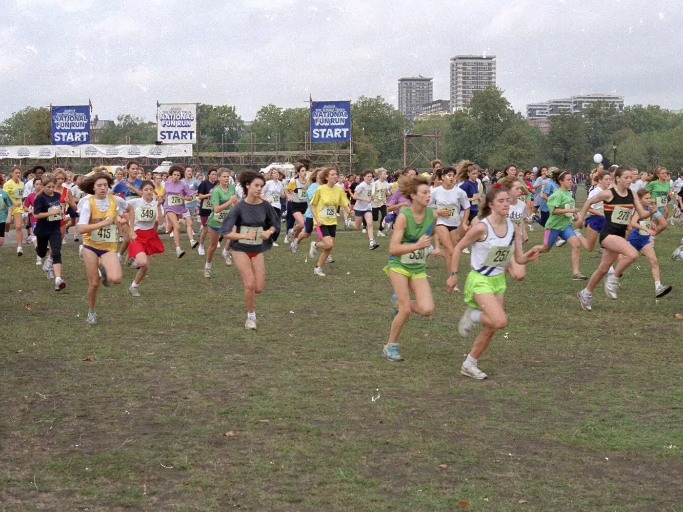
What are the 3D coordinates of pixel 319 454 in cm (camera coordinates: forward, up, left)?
(616, -136, 15)

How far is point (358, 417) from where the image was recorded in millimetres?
7066

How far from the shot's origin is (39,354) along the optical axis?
380 inches

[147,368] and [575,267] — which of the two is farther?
[575,267]

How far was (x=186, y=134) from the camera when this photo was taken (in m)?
67.6

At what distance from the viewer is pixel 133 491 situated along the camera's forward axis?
5.52m

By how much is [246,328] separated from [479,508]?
6.28 meters

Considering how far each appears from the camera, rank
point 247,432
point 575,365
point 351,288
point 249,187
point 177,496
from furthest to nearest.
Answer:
point 351,288
point 249,187
point 575,365
point 247,432
point 177,496

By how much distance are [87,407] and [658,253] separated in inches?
615

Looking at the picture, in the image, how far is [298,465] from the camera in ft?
19.6

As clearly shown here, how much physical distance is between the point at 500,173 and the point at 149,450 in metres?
29.2

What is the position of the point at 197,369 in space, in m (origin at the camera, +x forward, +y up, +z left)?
(8.87, -1.12, 1.42)

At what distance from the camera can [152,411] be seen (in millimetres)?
7341

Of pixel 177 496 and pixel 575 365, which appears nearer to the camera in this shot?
pixel 177 496

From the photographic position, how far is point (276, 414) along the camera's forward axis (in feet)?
23.6

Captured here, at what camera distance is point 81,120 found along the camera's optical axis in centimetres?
6659

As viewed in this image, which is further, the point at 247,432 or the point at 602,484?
the point at 247,432

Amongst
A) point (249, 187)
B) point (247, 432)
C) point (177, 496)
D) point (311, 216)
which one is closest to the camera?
point (177, 496)

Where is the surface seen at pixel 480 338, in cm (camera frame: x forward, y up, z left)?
(832, -77, -129)

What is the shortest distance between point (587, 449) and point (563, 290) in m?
8.24

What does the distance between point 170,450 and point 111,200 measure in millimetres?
5884

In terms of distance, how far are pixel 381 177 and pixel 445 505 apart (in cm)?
2170

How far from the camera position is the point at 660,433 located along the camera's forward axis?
21.4ft
